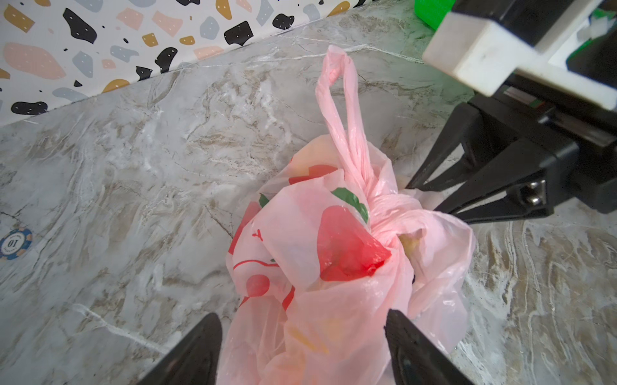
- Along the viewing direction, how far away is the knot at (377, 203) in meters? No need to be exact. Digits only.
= 0.17
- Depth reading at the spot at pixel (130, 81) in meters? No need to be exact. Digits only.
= 0.43
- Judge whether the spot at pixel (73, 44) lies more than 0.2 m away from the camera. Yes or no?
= yes
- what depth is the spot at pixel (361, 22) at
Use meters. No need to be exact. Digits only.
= 0.45
